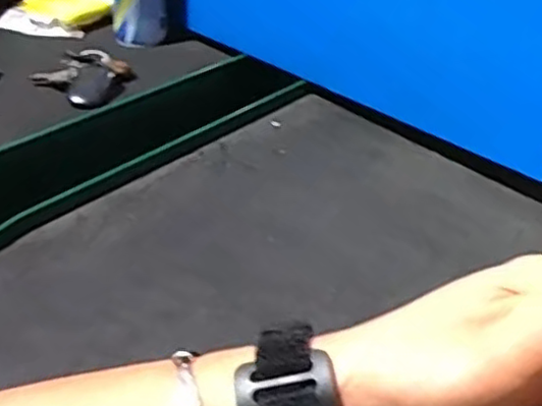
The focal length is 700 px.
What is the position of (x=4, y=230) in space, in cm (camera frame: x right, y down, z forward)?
(-16.5, 1.7, 43.3)

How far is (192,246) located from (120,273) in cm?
4.9

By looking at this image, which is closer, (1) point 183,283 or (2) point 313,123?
(1) point 183,283

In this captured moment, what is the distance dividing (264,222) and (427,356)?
0.243 meters

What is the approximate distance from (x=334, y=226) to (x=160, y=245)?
0.413 ft

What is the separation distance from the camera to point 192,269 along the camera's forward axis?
0.427 metres

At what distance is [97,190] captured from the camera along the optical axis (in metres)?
0.476

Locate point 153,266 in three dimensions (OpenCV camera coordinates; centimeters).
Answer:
(-7.1, 3.8, 42.1)

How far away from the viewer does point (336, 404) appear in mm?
249

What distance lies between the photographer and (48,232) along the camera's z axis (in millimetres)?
447

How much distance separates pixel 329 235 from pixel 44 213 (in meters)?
0.190

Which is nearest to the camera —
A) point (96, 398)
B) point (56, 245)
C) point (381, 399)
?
point (381, 399)

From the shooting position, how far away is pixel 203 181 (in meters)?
0.503

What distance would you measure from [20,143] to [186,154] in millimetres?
125

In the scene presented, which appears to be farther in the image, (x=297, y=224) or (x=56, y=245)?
(x=297, y=224)

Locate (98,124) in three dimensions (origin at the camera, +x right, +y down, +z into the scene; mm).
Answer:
(-142, -65, 572)

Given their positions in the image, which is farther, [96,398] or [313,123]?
[313,123]

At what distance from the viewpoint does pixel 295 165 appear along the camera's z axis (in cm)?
51.8

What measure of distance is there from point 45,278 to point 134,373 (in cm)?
15.4

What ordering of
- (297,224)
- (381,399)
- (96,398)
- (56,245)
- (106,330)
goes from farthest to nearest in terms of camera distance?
(297,224) → (56,245) → (106,330) → (96,398) → (381,399)

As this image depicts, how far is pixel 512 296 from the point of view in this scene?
239mm

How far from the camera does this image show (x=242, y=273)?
43.8 centimetres

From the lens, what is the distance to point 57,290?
0.400 meters
